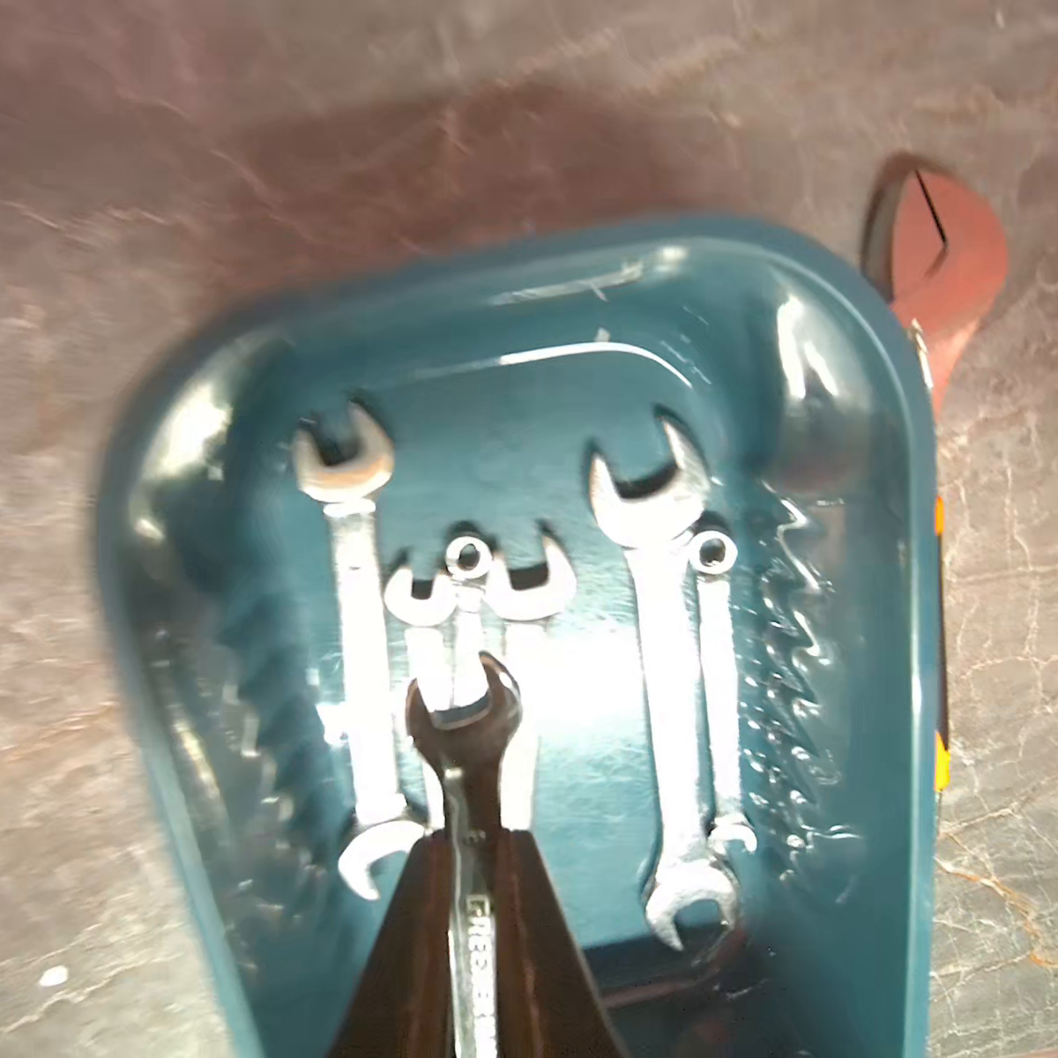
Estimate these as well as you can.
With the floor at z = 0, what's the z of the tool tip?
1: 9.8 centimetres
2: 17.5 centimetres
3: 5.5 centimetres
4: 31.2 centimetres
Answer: 1: 9.8 centimetres
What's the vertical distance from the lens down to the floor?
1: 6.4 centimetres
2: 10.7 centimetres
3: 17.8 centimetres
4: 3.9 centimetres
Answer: 3: 17.8 centimetres
